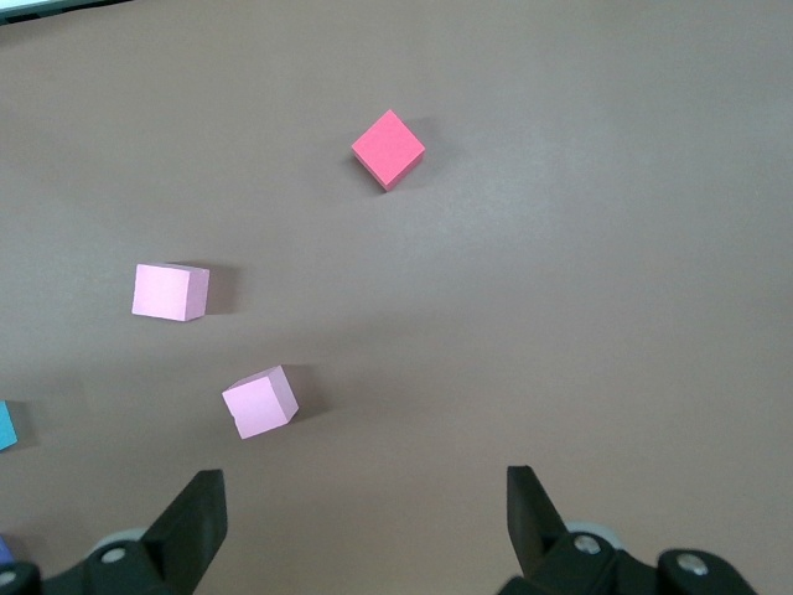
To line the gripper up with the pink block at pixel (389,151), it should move 0.4 centimetres right and 17.9 centimetres up.
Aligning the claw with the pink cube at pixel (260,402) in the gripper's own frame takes 14.3 centimetres left and 10.0 centimetres down.
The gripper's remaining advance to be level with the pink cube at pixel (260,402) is 37.0 centimetres.
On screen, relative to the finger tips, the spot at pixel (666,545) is lower.
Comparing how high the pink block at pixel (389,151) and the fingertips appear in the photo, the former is higher.
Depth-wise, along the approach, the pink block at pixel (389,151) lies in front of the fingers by 38.6 centimetres.
